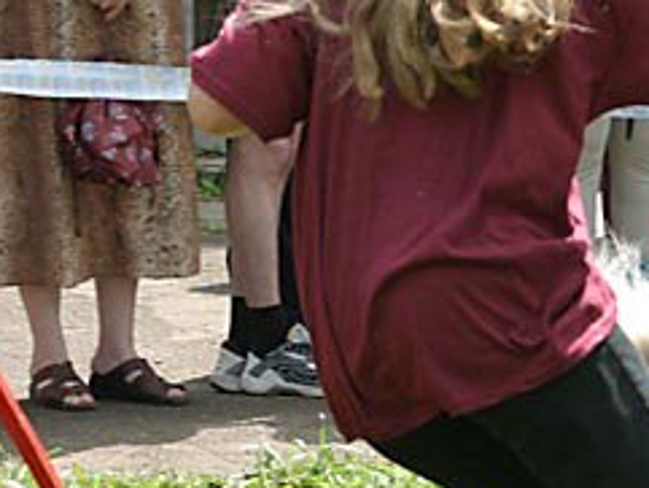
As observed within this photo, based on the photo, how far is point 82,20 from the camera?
7968 millimetres

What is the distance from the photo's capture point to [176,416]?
25.9 ft

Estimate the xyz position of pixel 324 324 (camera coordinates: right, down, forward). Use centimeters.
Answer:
(0, 11, 391)

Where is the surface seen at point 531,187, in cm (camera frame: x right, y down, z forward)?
(26, -7, 379)

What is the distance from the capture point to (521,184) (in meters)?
3.79

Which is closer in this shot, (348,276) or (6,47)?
(348,276)

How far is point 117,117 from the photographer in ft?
26.0

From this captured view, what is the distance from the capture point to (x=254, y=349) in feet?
26.9

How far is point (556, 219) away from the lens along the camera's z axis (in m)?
3.84

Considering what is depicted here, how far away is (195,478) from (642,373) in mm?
3228

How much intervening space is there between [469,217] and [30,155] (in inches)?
171

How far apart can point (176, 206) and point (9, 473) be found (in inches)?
54.1

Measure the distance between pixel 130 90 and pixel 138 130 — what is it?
0.62 meters

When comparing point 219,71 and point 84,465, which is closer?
point 219,71

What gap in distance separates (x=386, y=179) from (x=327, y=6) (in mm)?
246

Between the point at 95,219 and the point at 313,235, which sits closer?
the point at 313,235

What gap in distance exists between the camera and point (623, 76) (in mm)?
3874

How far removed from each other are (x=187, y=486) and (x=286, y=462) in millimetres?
303

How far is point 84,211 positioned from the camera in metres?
8.02

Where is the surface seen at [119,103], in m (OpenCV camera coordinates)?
(-0.54, -0.37, 7.91)

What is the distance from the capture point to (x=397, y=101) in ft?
12.5
